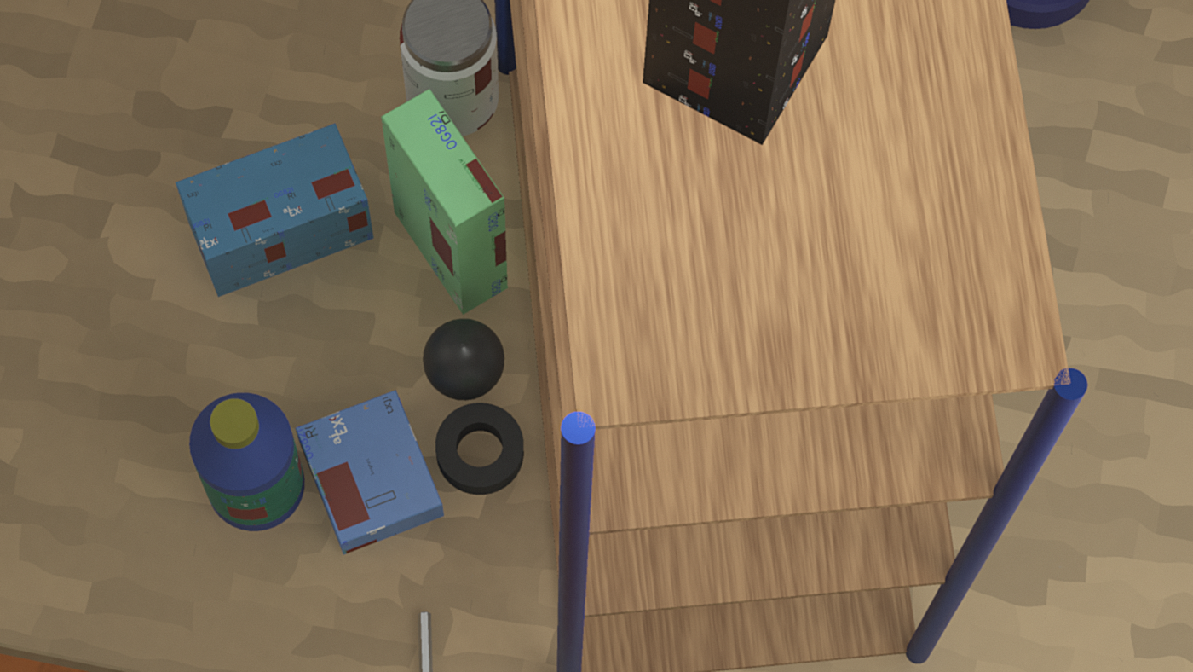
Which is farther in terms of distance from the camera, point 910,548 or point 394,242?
point 394,242

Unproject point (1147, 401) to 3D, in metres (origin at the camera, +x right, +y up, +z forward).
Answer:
(0.387, -0.046, 1.879)

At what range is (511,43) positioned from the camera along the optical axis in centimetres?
190.8

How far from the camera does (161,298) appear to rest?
74.48 inches

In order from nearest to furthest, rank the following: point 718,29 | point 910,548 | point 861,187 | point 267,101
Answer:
point 718,29, point 861,187, point 910,548, point 267,101

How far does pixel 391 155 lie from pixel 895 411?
1.562ft

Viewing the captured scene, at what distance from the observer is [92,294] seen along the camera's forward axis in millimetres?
1892

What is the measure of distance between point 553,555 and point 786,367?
0.577 meters

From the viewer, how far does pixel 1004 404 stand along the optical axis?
1.876 m

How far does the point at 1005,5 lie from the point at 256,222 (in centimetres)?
65.8

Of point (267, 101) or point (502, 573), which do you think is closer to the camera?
point (502, 573)

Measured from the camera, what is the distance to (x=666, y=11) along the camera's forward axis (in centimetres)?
125.0

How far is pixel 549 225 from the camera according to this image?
150.9 cm

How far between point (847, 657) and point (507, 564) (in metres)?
0.240

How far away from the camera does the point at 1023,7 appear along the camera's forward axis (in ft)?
6.384

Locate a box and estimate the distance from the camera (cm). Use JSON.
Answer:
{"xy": [446, 201], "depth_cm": 174.1}

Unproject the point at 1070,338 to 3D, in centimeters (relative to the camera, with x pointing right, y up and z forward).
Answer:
(33.6, -0.2, 189.4)

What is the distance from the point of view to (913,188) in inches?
51.90
